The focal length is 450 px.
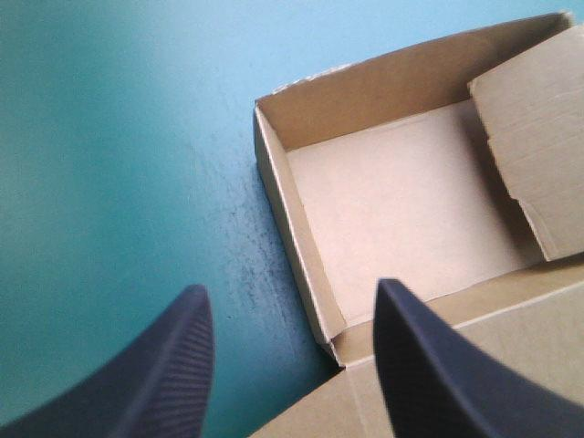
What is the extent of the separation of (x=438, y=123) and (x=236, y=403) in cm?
33.0

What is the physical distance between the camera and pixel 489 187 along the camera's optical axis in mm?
450

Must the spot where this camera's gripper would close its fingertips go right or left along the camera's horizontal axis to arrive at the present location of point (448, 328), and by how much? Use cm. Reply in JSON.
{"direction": "right", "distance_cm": 3.0}

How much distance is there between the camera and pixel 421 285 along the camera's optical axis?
41.8 cm

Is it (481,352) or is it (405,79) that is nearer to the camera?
(481,352)

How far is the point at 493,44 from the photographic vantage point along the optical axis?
366mm

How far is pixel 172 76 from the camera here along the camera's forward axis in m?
0.472

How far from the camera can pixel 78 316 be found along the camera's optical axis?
0.397 meters

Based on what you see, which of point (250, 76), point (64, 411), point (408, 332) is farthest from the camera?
point (250, 76)

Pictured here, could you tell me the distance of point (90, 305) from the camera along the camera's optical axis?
40.0cm

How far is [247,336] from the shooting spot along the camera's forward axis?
15.65 inches

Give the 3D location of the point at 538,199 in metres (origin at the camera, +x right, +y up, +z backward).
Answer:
(0.198, -0.002, -0.360)

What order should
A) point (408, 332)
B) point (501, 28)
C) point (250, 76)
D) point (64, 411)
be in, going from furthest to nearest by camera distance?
1. point (250, 76)
2. point (501, 28)
3. point (408, 332)
4. point (64, 411)

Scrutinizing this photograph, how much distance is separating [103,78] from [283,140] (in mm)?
203

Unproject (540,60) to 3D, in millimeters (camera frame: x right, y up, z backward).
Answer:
(196, 106, -355)

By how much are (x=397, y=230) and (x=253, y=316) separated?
15.8cm

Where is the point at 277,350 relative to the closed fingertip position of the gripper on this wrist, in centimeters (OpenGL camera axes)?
(-1.1, -10.3, -27.5)

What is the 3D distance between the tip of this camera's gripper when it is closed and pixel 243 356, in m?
0.295

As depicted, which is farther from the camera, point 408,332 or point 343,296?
point 343,296

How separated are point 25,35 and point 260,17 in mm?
247

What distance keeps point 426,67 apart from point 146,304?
1.027 ft

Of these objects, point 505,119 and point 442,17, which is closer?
point 505,119

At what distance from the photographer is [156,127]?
45.3cm

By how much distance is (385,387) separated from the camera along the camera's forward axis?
0.108 meters

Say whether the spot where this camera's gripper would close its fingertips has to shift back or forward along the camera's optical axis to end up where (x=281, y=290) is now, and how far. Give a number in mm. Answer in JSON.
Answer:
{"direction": "forward", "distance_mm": 291}

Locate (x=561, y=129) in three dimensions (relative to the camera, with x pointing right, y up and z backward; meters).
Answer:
(0.206, 0.051, -0.344)

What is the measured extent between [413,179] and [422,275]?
0.311 feet
